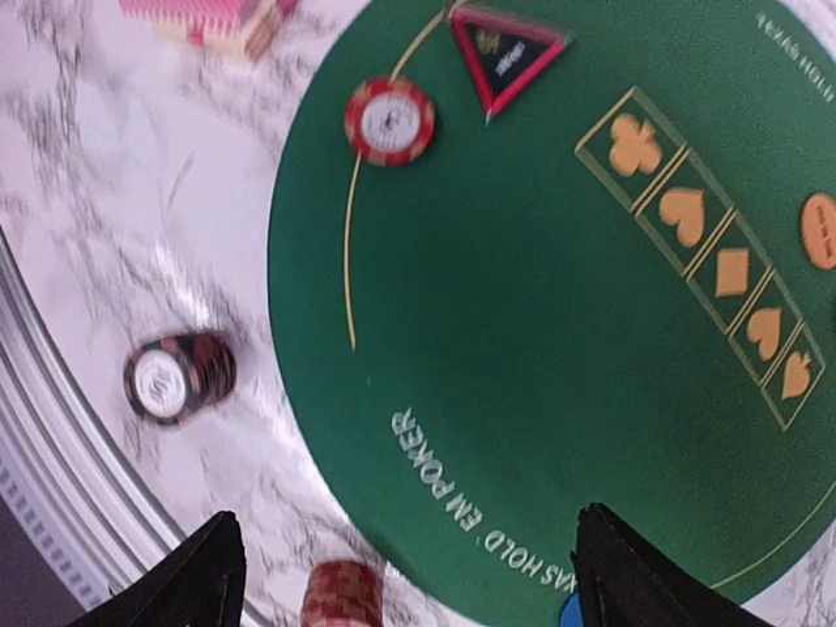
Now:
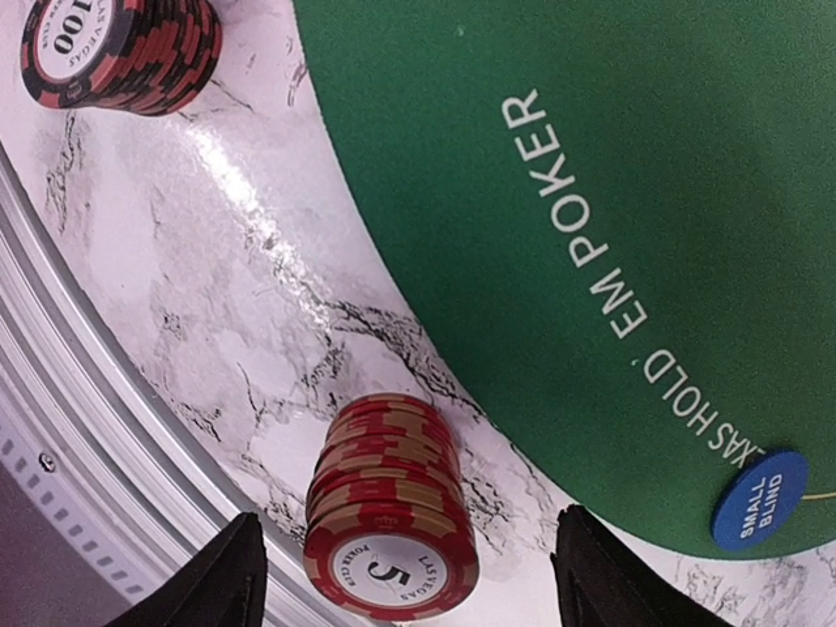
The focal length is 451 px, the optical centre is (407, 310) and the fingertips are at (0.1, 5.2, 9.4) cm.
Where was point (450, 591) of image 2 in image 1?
out of view
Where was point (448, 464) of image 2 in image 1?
[373, 596]
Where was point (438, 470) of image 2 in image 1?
[365, 600]
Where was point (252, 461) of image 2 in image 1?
[264, 594]
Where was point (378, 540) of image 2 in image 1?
out of view
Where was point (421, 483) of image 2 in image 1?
[355, 607]
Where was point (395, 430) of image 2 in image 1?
[344, 578]
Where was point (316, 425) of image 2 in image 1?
[302, 575]
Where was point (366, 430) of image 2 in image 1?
[329, 579]
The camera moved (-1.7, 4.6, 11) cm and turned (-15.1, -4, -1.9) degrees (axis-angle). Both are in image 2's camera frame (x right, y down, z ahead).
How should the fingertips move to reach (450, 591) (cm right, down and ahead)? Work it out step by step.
Same point in image 1: out of view, so can't triangulate
Estimated depth: about 8.8 cm
Right of the camera: about 1.0 cm
Down from the camera: about 6.3 cm
From the fingertips = (right, down, depth) - fingertips = (1.0, 6.3, 8.8) - (0.1, 5.2, 9.4) = (0.9, 1.1, -0.6) cm
Would the fingertips close on that exact spot? yes
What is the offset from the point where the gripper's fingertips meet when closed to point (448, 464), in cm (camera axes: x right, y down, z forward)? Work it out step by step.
Same point in image 1: (373, 596)
Lens distortion: too large to triangulate
Estimated depth: about 10.8 cm
Right of the camera: about 1.0 cm
Down from the camera: about 3.9 cm
From the fingertips = (right, down, depth) - fingertips = (1.0, 3.9, 10.8) - (0.1, 5.2, 9.4) = (0.9, -1.3, 1.4) cm
Would the fingertips close on that exact spot? no
